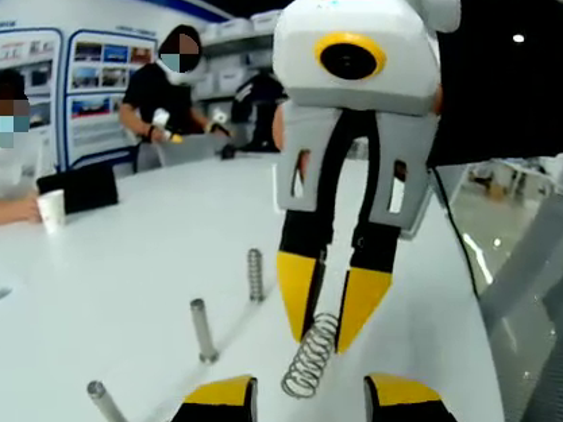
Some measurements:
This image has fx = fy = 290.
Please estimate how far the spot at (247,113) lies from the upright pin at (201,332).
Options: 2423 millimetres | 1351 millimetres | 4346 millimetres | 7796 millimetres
2423 millimetres
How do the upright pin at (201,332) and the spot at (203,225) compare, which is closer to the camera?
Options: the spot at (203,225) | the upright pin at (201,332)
the upright pin at (201,332)
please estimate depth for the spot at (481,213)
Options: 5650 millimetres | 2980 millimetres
2980 millimetres
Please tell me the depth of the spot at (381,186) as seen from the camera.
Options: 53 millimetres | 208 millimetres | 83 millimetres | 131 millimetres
131 millimetres
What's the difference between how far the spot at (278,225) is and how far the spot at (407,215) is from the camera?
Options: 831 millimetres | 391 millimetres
391 millimetres
